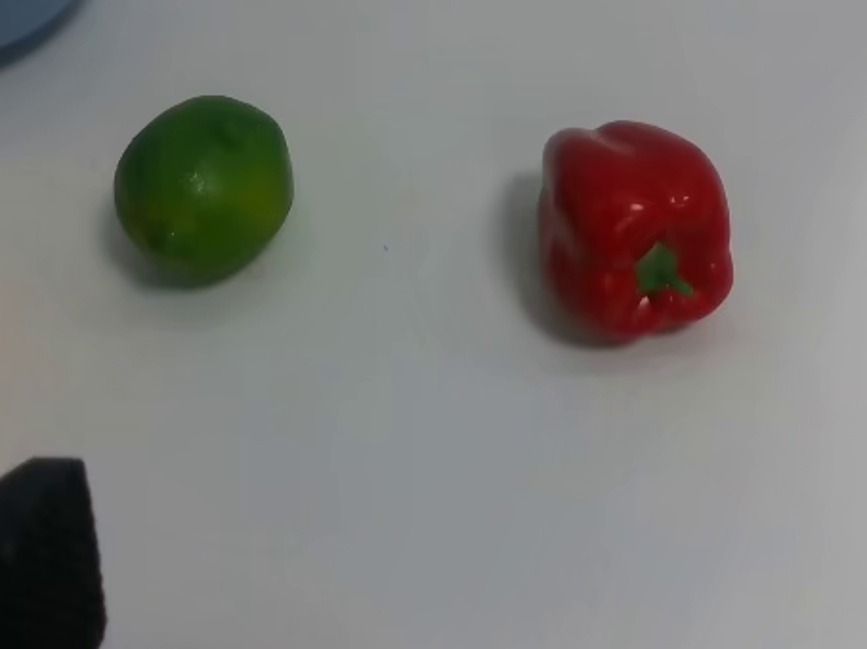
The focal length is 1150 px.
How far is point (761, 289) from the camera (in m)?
0.482
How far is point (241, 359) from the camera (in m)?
0.460
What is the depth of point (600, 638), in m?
0.387
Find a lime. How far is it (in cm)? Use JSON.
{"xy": [201, 186], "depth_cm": 44.1}
